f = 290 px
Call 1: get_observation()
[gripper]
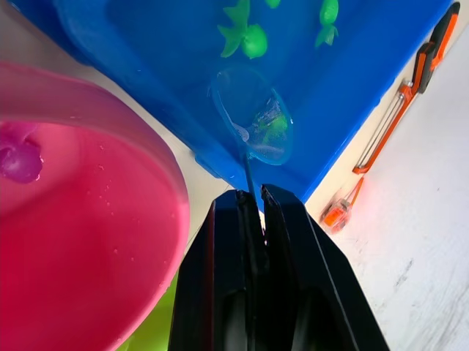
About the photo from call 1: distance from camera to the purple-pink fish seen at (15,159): 12.3 cm
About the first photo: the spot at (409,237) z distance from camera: 61.9 cm
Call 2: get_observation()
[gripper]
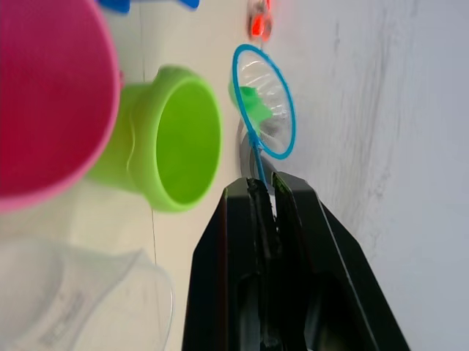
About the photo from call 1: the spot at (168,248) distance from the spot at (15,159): 7.7 cm
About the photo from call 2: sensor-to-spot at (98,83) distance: 15.8 cm
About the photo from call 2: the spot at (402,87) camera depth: 55.4 cm
